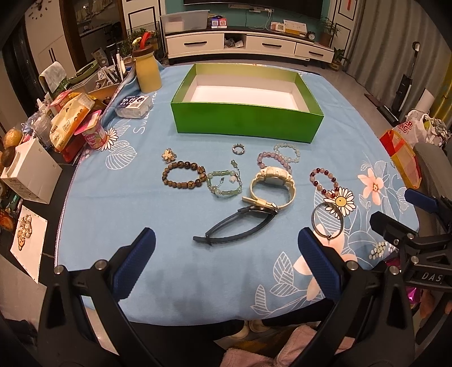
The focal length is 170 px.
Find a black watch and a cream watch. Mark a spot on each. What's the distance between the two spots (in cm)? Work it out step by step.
Black watch: at (270, 212), depth ≈ 23.1 cm
Cream watch: at (275, 176), depth ≈ 23.9 cm
Gap in the image plane ≈ 5.0 cm
Depth gap = 23.9 − 23.1 = 0.8 cm
Total distance = √(gap in the image plane² + depth gap²) = √(5.0² + 0.8²) = 5.1 cm
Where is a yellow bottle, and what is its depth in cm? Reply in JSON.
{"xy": [148, 74], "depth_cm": 38.6}
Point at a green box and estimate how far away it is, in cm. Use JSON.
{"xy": [225, 110], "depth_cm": 27.7}
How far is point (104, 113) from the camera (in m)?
0.329
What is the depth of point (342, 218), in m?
0.237
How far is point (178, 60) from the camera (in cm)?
155.3
